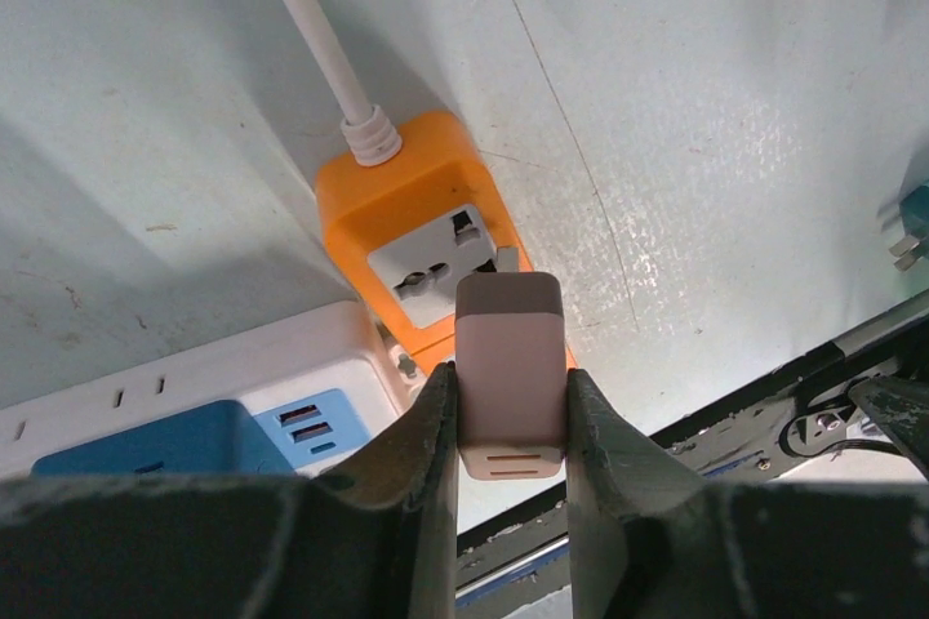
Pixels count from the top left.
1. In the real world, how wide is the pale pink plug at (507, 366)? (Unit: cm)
2.5 cm
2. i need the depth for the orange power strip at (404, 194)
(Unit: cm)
14.5 cm
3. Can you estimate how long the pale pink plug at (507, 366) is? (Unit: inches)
2.0 in
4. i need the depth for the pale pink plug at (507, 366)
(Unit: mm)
129 mm
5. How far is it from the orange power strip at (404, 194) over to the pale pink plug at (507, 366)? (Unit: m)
0.054 m
